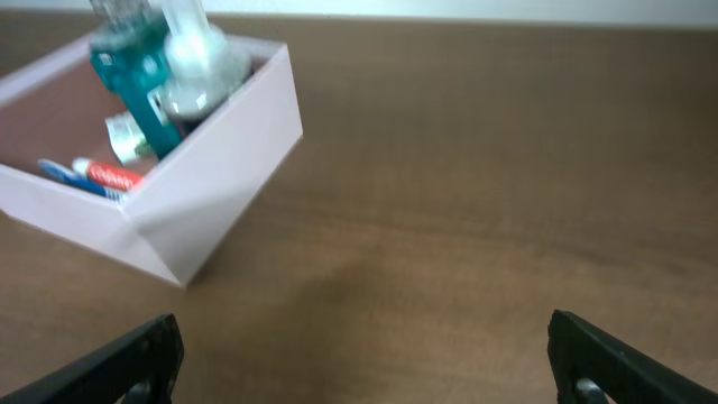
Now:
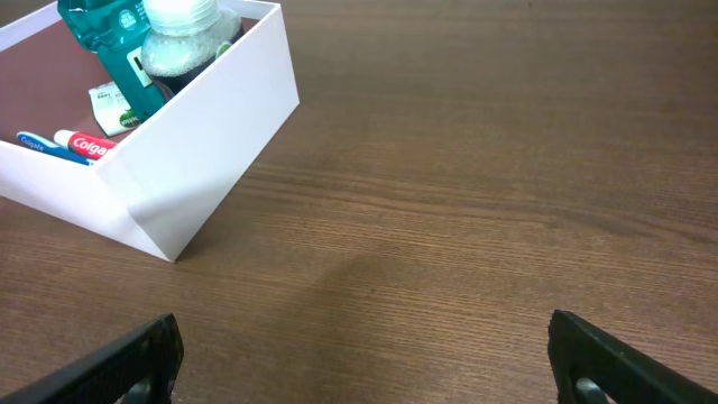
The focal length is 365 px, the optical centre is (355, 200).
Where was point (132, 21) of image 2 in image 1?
[154, 65]
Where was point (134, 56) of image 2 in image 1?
[153, 95]
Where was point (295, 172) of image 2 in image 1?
[298, 201]
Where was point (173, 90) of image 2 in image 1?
[188, 128]
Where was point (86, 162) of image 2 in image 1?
[104, 191]
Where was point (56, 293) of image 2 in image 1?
[71, 315]
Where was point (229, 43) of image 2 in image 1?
[240, 83]
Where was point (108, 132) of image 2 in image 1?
[122, 160]
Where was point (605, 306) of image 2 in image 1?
hidden
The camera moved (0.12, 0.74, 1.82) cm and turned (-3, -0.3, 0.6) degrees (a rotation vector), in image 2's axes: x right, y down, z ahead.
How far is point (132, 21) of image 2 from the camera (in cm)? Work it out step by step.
Same point in image 1: (154, 65)
Lens distortion: small
Corrected for the turn = (154, 65) rotated by (3, 0.3, -0.6) degrees = (151, 45)
Disparity in y = 45 − 21 = 24 px
Pixels from centre = 45 − 200 = -155 px
Depth = (focal length × move down − pixels from centre × move ahead) ÷ disparity = (365 × 0.74 − (-155) × 1.82) ÷ 24 = (270.1 − (-282.1)) ÷ 24 = 552.2 ÷ 24 = 23.0 cm
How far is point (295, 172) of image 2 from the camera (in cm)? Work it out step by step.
Same point in image 1: (298, 201)
Lens distortion: small
Corrected for the turn = (298, 201) rotated by (3, 0.3, -0.6) degrees = (300, 182)
Disparity in y = 182 − 172 = 10 px
Pixels from centre = 182 − 200 = -18 px
Depth = (focal length × move down − pixels from centre × move ahead) ÷ disparity = (365 × 0.74 − (-18) × 1.82) ÷ 10 = (270.1 − (-32.76)) ÷ 10 = 302.86 ÷ 10 = 30.3 cm
